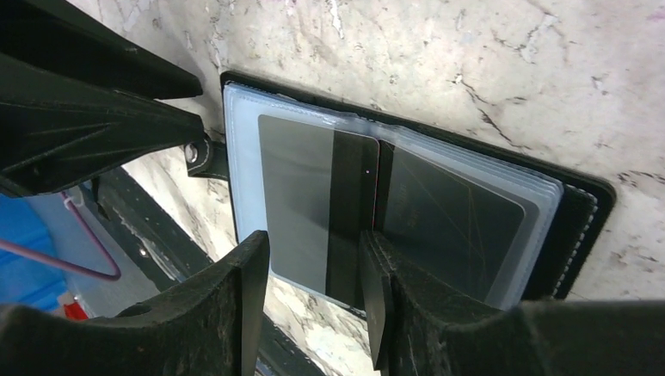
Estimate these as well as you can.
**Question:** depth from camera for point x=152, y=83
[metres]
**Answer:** About 0.181 metres from the camera.

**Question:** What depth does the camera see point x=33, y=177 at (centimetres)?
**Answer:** 16.2 centimetres or so.

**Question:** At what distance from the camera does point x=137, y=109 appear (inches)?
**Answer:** It's about 6.1 inches away.

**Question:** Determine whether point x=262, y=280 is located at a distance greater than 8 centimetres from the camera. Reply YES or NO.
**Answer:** YES

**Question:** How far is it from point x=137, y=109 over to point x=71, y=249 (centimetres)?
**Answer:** Looks like 57.5 centimetres.

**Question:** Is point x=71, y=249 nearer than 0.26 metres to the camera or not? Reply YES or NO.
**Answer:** NO

